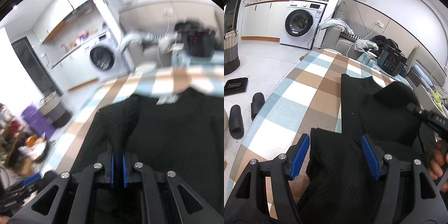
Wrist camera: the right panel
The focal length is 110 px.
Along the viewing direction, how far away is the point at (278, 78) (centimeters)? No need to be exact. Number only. 105
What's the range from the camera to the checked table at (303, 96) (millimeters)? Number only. 260
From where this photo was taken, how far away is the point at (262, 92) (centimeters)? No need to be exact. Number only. 85
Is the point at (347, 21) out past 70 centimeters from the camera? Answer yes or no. yes
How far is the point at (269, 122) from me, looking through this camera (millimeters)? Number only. 185
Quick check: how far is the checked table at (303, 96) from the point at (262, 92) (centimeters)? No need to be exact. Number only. 88
